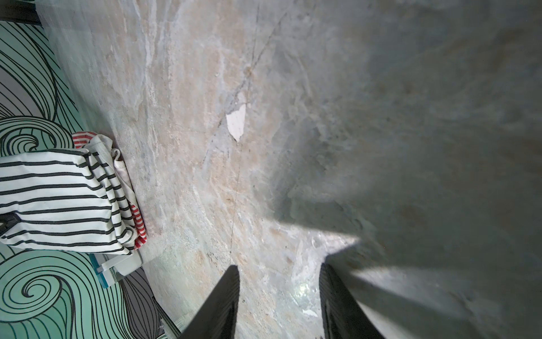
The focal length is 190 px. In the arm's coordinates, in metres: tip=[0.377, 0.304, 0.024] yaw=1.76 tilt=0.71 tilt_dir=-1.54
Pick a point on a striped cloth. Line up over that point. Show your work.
Striped cloth: pixel (61, 191)
Spot straight below the gripper: (294, 255)
Offset right in the image ≈ -0.372 m
Offset up in the image ≈ -0.055 m, after correcting for the viewing angle (in raw pixels, the point is above the landing spot)
Image right, in the arm's axes = (cos(yaw), sin(yaw)) = (cos(1.76), sin(1.76)) = (-0.188, 0.982)
Image up, in the arm's axes = (-sin(yaw), cos(yaw)) = (-0.982, -0.188)
Move = offset right · image right + offset up · image up = -0.372 · (-0.188, 0.982) + (-0.055) · (-0.982, -0.188) = (0.124, -0.355) m
New position = tip + move = (0.377, 0.304) + (0.124, -0.355) = (0.501, -0.051) m
Length of the move = √(0.124² + (-0.355)²) = 0.376 m
Lined up already (within 0.02 m)? 0.376 ≥ 0.02, so no
